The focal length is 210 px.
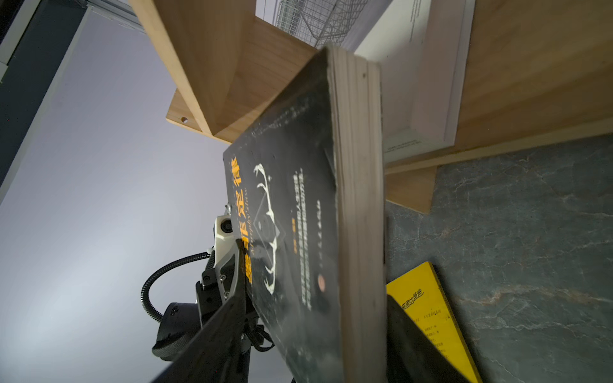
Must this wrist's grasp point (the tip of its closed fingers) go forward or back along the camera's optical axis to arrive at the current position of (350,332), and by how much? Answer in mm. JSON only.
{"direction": "back", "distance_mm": 39}

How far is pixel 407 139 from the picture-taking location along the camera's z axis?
0.172m

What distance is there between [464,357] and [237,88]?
481 millimetres

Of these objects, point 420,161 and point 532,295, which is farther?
point 532,295

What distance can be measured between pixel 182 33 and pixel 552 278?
0.422m

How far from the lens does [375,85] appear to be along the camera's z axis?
0.058 meters

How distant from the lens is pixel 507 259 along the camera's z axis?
0.954 feet

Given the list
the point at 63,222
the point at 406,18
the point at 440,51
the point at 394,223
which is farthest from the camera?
the point at 63,222

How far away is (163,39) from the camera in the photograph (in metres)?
0.129

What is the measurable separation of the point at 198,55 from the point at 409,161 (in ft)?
0.674

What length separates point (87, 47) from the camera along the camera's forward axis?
0.644m

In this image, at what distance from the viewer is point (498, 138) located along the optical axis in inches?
5.35

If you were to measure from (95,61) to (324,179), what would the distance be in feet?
3.094

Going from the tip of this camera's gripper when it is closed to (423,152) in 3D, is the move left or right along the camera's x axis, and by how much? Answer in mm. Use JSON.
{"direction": "right", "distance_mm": 100}

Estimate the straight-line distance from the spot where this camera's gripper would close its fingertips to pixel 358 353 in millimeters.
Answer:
41

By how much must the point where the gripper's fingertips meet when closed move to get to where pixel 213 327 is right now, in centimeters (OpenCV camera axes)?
(-2.7, -1.1, -3.2)

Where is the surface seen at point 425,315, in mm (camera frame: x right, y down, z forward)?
(189, 201, 351)

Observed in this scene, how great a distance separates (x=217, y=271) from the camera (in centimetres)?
26.5

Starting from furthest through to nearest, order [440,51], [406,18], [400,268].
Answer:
1. [400,268]
2. [406,18]
3. [440,51]

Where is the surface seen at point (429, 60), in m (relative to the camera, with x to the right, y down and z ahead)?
(0.092, -0.089, 0.165)

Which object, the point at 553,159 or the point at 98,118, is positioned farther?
the point at 98,118

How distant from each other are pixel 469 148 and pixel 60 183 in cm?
91.2

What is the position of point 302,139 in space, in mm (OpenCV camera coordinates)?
(-2, -13, 67)

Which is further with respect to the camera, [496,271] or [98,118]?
[98,118]

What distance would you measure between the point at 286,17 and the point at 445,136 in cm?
50.5

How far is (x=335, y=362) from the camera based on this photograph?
5.9 cm

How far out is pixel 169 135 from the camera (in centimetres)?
68.5
